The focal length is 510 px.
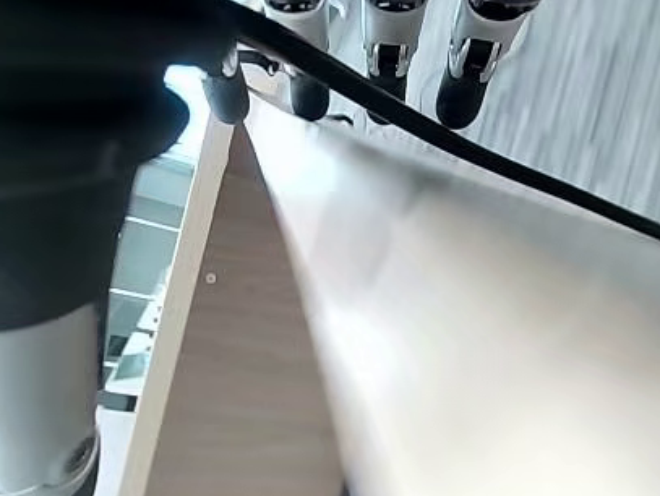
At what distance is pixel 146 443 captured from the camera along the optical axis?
0.361m

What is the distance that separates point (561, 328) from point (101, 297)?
0.435 feet

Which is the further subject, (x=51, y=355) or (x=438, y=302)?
(x=438, y=302)

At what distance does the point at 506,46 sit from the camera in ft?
0.475

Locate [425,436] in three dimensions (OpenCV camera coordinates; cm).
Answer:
(2.5, 5.1, 14.1)

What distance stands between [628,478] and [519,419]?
2.5 centimetres

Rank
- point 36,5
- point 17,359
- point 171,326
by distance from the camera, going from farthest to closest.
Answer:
point 171,326 → point 17,359 → point 36,5

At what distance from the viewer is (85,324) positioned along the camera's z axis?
0.071 metres

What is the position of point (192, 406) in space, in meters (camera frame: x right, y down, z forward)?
(-0.102, 0.116, 0.368)

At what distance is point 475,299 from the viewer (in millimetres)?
158

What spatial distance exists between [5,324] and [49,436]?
0.99 inches

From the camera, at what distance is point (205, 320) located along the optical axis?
36.3cm

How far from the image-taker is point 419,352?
0.152 m

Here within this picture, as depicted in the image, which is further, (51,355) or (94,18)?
(51,355)

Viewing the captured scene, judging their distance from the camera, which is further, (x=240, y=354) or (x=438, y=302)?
(x=240, y=354)

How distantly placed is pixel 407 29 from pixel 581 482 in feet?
0.414

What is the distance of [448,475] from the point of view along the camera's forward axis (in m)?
0.133

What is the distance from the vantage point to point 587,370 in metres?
0.147

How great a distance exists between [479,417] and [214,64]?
11.6cm

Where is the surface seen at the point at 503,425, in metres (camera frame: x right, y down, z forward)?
(0.044, 0.046, 0.136)

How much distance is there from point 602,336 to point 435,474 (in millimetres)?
66

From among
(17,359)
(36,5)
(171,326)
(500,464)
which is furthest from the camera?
(171,326)

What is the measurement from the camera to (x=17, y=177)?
51 millimetres
